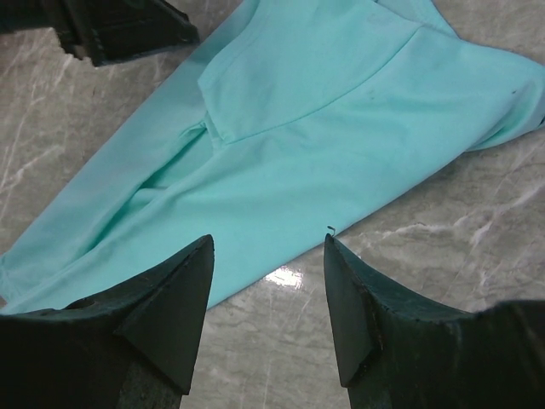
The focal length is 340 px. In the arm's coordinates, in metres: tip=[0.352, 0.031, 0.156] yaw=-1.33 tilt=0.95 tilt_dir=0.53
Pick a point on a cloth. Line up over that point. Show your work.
Cloth: at (315, 108)
Where the gripper would land: (334, 228)
Offset right in the picture ≈ -0.013 m
Offset up in the picture ≈ 0.097 m
Picture right, in the arm's axes = (cos(yaw), sin(yaw)) = (cos(-1.33), sin(-1.33)) = (0.238, -0.971)
Picture up, in the arm's axes = (-sin(yaw), cos(yaw)) = (0.971, 0.238)
Move = offset right × picture right + offset up × picture up = -0.013 × (0.238, -0.971) + 0.097 × (0.971, 0.238) = (0.091, 0.036) m
Goal = tip + move = (0.352, 0.031) + (0.091, 0.036) = (0.443, 0.067) m
Distance to move = √(0.091² + 0.036²) = 0.098 m
Lined up to begin with (within 0.02 m)? 0.098 ≥ 0.02, so no
